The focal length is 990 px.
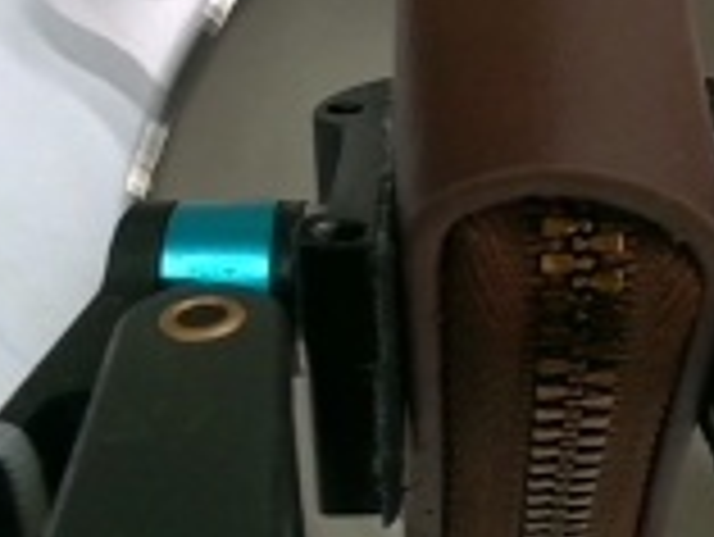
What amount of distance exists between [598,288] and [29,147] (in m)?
0.186

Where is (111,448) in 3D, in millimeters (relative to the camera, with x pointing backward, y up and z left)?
(-64, -11, 15)

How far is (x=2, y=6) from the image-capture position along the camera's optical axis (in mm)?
264

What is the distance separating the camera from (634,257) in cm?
8.5

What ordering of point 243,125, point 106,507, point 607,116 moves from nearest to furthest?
1. point 106,507
2. point 607,116
3. point 243,125

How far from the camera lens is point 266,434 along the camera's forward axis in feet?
0.211

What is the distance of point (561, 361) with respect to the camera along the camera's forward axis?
91mm

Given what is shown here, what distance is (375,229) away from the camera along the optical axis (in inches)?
3.41

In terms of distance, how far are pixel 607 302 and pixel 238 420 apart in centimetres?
3.7

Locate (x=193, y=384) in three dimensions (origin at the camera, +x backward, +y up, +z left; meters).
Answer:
(-0.070, -0.008, 0.011)

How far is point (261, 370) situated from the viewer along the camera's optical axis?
0.232 ft

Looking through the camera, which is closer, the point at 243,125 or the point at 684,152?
the point at 684,152

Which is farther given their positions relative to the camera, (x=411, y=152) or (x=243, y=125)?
(x=243, y=125)

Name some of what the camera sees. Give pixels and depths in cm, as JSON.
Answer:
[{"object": "wallet", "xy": [548, 84], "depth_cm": 8.4}]

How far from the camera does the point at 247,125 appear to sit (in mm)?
161

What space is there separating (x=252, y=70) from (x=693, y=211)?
0.094 meters

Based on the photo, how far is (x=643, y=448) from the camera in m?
0.097
